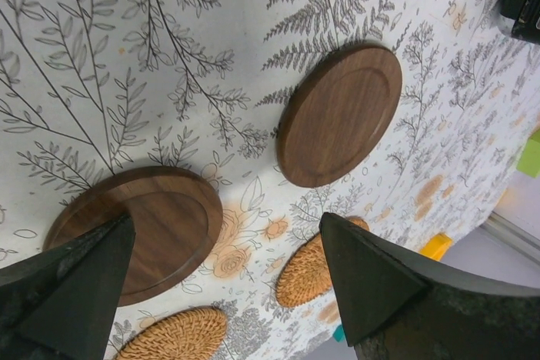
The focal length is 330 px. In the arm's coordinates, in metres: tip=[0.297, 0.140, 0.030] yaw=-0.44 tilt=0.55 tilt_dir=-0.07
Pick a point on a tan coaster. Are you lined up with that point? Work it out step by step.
Tan coaster: at (185, 337)
Spot straight below the gripper: (204, 191)
Error right in the image ≈ -0.023 m
Error up in the image ≈ -0.135 m
Image right, in the arm's axes = (cos(yaw), sin(yaw)) = (cos(-0.44), sin(-0.44)) = (0.905, -0.426)
Image up, in the arm's axes = (-sin(yaw), cos(yaw)) = (0.426, 0.905)
Move = error right × image right + error up × image up = -0.023 × (0.905, -0.426) + (-0.135) × (0.426, 0.905) = (-0.078, -0.112) m
Target = tip + move = (0.297, 0.140) + (-0.078, -0.112) = (0.219, 0.028) m
Length of the move = √((-0.078)² + (-0.112)²) = 0.136 m
Lined up (within 0.02 m)? 0.136 ≥ 0.02, so no
